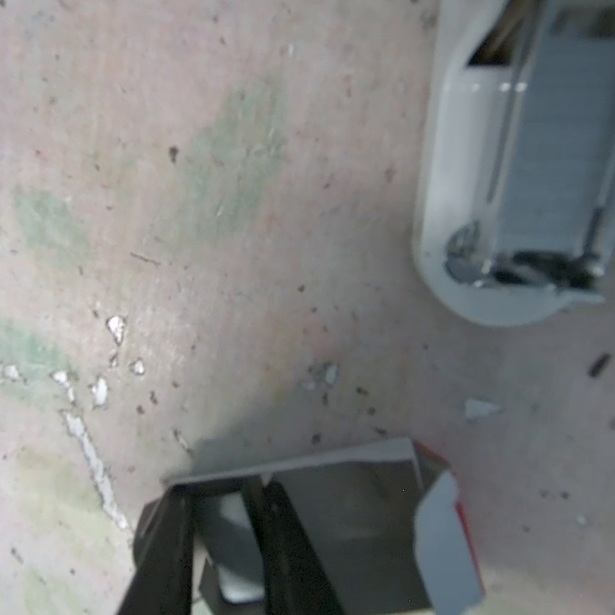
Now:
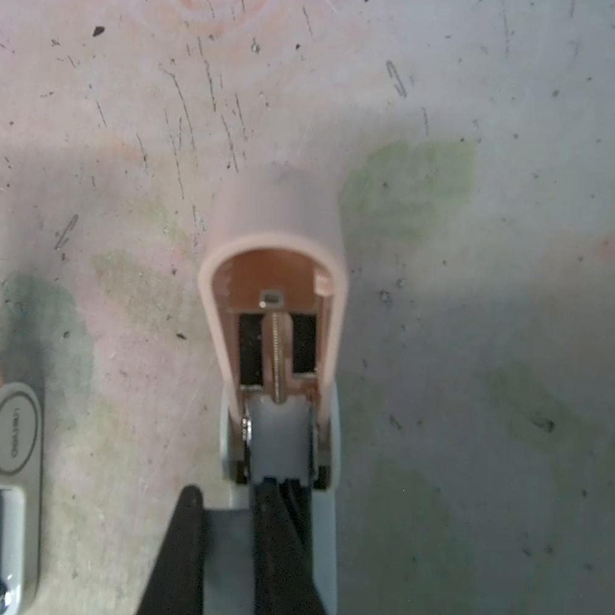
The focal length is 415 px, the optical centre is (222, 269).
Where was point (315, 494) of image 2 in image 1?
moved
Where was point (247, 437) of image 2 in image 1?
moved
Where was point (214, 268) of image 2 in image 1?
moved
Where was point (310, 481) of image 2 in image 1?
moved
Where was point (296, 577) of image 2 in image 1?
on the gripper
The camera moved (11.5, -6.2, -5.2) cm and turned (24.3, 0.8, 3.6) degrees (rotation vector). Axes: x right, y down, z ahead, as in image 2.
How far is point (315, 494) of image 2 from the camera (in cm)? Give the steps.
Match in image 1: it moved, so can't triangulate
Estimated depth ≈ 9.0 cm
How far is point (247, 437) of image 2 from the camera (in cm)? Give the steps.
Match in image 1: it moved, so can't triangulate
Estimated depth ≈ 9.1 cm
